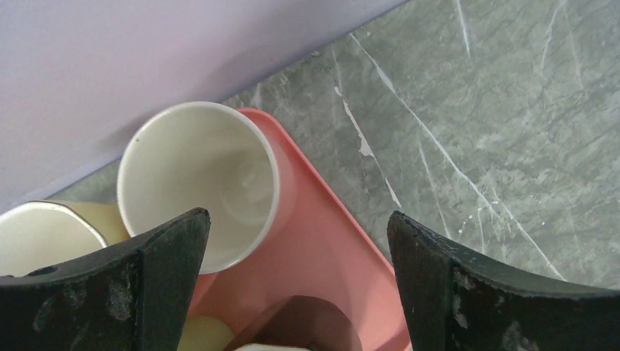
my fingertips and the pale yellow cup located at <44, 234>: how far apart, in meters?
around 0.122 metres

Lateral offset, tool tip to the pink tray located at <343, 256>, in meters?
0.032 metres right

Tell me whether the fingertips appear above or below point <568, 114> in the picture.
below

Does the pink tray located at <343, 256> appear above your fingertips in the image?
no

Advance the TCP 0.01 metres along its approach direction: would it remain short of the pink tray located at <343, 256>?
yes

